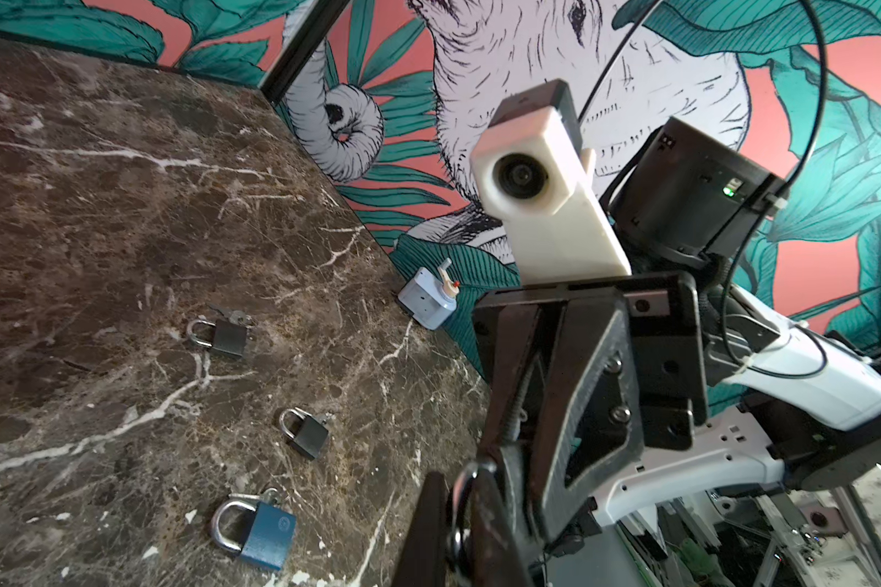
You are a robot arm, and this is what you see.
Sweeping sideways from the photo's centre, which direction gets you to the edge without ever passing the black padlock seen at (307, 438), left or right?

right

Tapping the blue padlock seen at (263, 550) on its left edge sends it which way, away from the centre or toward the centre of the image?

toward the centre

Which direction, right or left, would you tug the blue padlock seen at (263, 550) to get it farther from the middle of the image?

left

